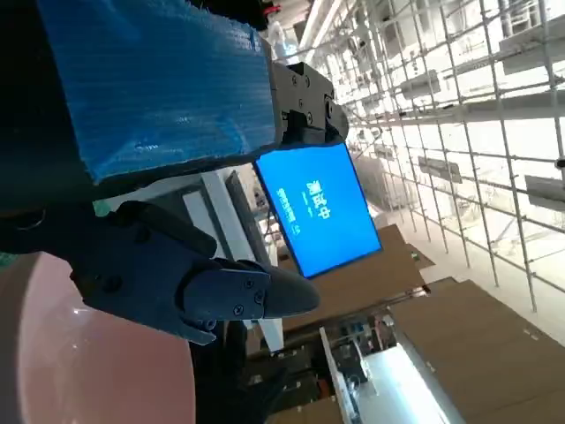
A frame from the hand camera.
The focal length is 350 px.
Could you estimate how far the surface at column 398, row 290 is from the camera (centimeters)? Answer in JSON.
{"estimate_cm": 368.0}
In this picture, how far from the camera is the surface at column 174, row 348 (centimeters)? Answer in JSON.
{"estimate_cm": 32.9}
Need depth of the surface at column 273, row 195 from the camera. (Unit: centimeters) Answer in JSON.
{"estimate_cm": 130.5}
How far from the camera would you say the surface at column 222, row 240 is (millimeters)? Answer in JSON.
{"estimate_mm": 1137}
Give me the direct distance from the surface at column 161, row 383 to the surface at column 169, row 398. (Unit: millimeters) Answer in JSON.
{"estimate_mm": 16}
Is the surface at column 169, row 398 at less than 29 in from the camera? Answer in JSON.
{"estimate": true}
